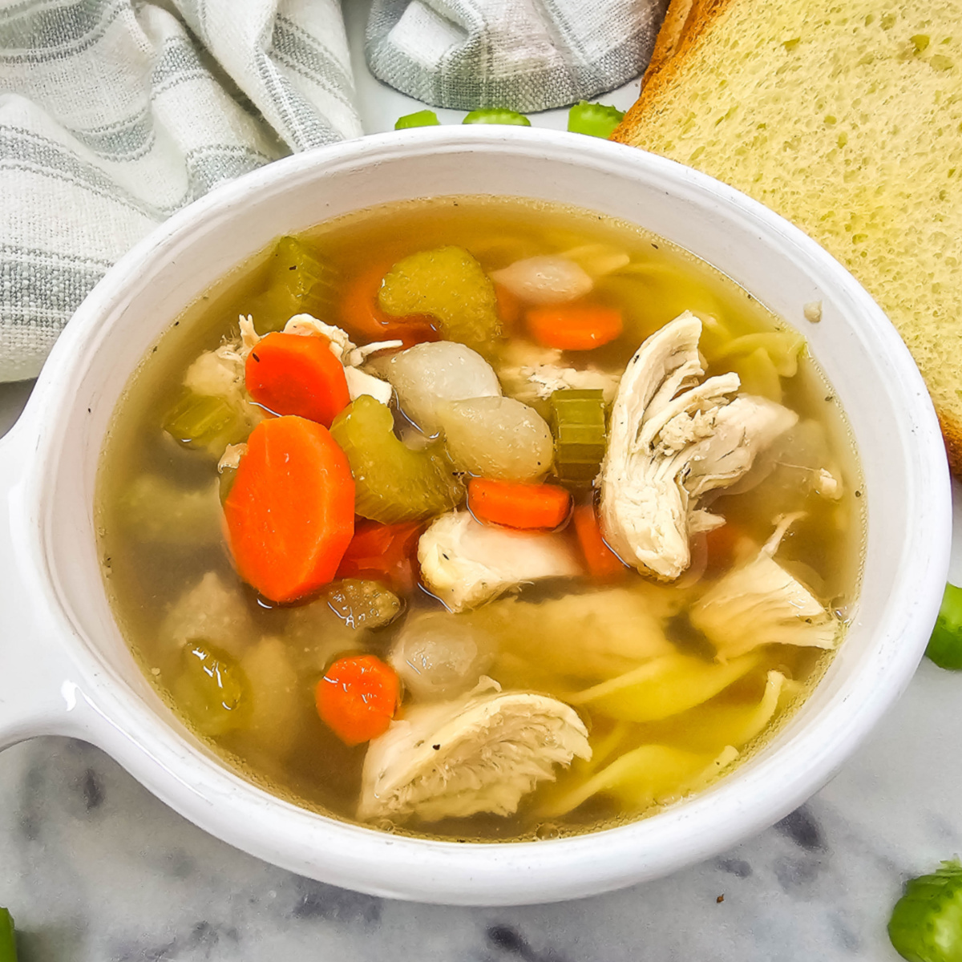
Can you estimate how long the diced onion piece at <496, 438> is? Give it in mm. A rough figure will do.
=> Around 18 mm.
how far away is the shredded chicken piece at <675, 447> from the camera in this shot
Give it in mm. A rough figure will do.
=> Around 194 mm.
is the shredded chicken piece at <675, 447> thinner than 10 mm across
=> No.
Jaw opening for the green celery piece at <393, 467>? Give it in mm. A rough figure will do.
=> Around 15 mm.
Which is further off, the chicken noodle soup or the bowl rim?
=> The chicken noodle soup.
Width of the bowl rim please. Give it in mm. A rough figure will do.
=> Around 109 mm.
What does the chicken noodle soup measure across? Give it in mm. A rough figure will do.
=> Around 115 mm.
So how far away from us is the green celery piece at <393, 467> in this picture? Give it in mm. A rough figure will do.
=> Around 184 mm.
